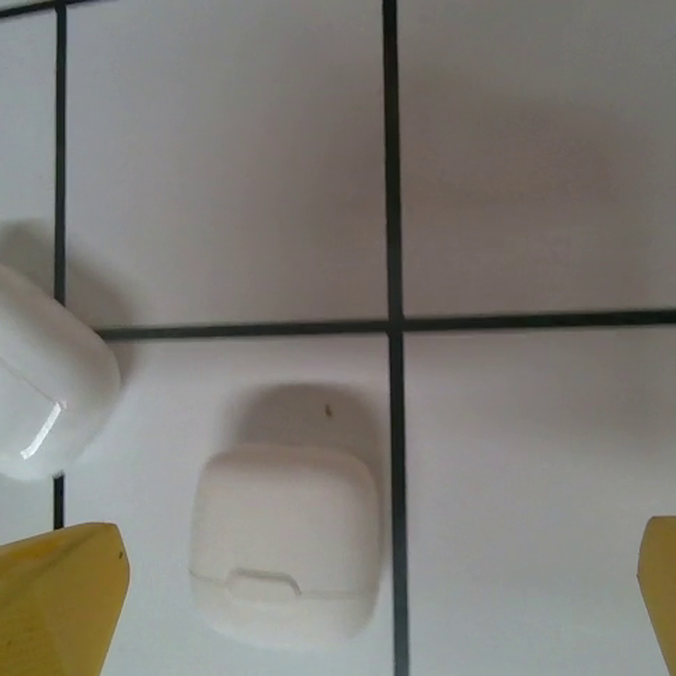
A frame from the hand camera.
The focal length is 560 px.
how far left right up down to get on the white charging case seen at <17, 373>
Use a full sentence.
=> Centering the claw on the white charging case seen at <17, 373> means moving it 0.093 m to the left and 0.002 m up.
how far ahead of the gripper tips is the white charging case seen at <17, 373> along its axis
Use a full sentence.
=> Measured along the approach axis, the fingertips are short of the white charging case seen at <17, 373> by 0.055 m.
